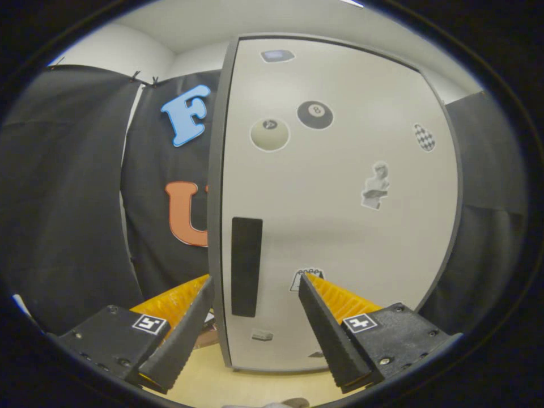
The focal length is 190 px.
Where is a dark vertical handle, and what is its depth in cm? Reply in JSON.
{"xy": [245, 225], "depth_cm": 20.9}
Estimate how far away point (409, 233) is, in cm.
18.4
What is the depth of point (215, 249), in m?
0.215
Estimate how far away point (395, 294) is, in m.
0.197
